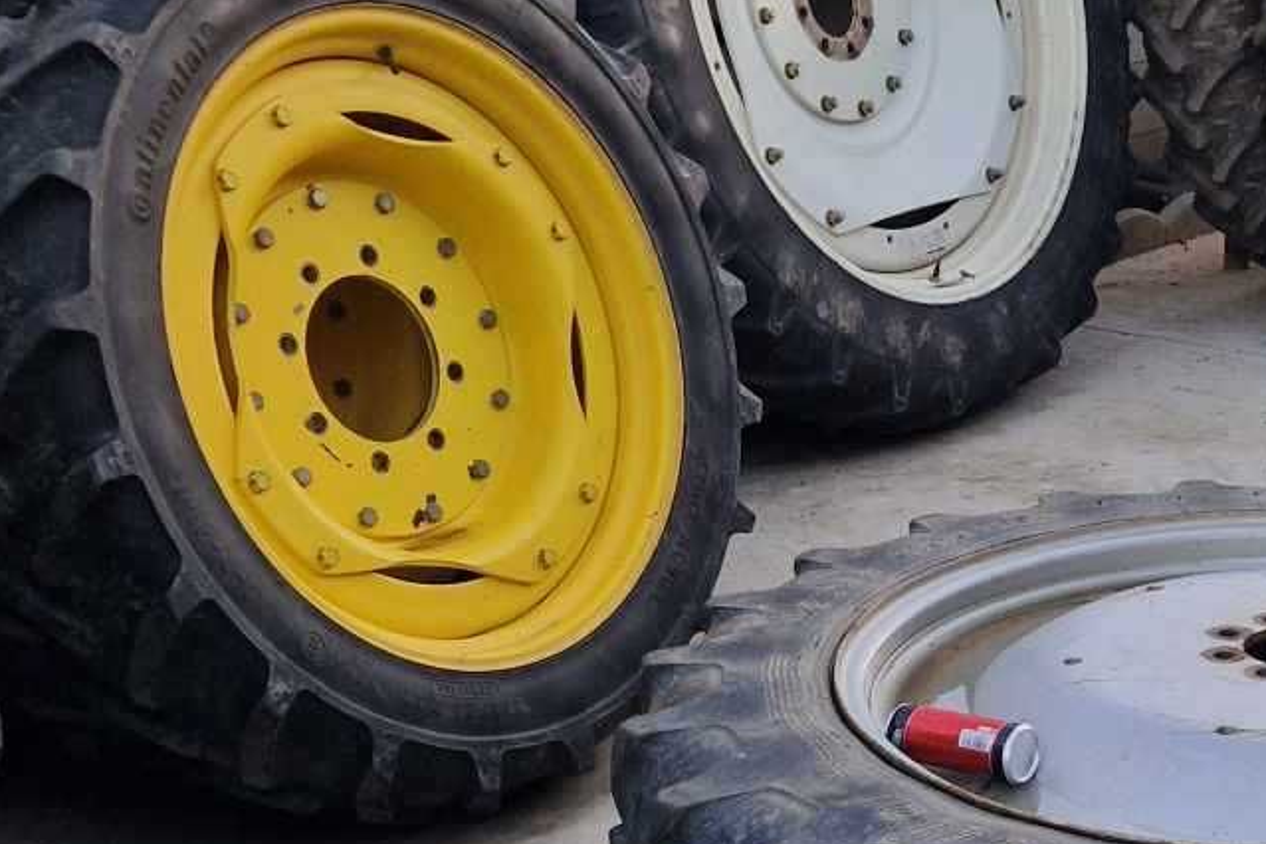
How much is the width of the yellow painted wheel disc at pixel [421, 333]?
0.9 m
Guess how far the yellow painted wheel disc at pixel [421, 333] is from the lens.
3.9 m
